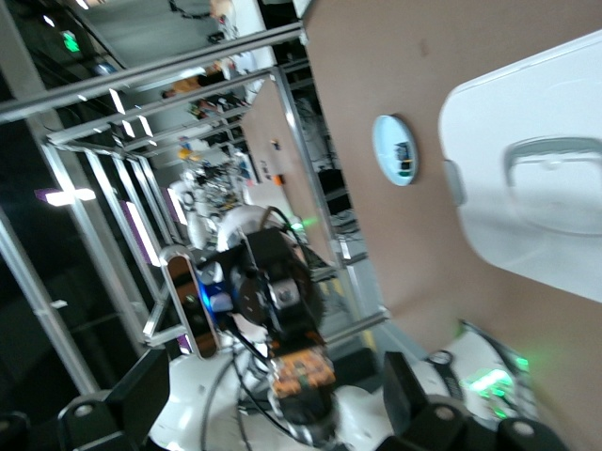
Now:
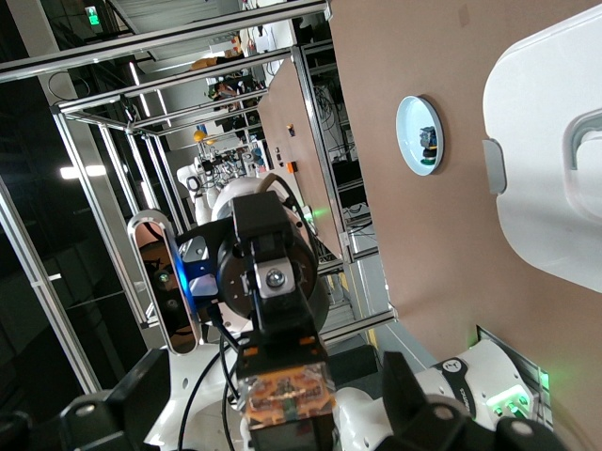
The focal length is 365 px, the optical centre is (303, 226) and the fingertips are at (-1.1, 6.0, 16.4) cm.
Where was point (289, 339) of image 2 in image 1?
[299, 335]
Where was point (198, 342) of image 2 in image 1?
[218, 348]
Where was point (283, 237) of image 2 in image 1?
[287, 263]
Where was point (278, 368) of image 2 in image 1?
[293, 353]
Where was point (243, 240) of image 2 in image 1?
[259, 268]
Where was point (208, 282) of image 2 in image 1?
[224, 299]
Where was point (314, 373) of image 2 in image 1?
[318, 356]
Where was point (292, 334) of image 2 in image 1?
[300, 331]
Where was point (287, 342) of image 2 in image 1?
[298, 337]
